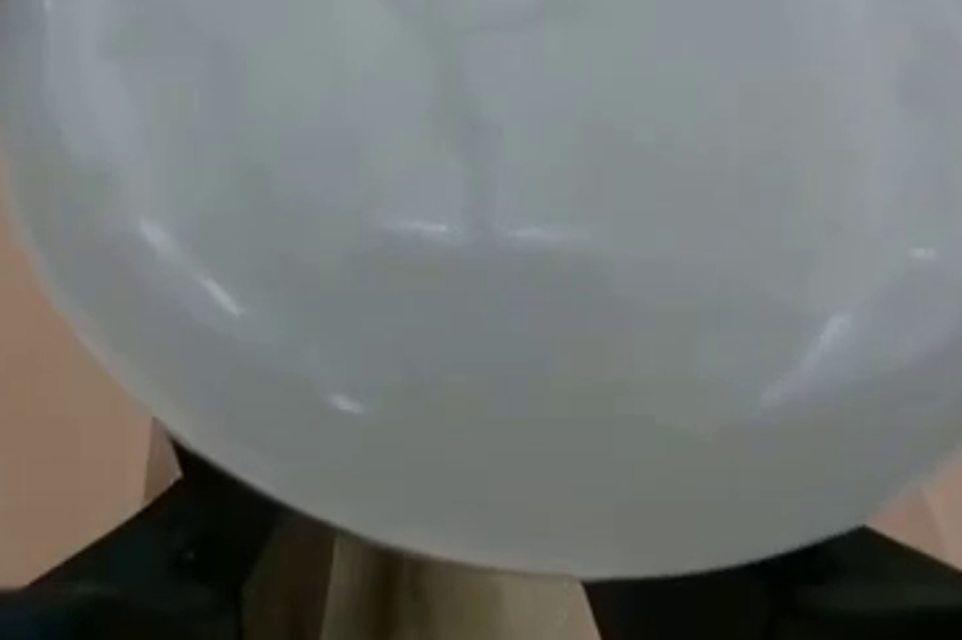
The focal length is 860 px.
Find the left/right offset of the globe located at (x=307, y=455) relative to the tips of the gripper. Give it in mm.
Left 15 mm.
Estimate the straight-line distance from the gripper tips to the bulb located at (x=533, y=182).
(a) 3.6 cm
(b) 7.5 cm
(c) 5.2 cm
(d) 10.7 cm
(c) 5.2 cm
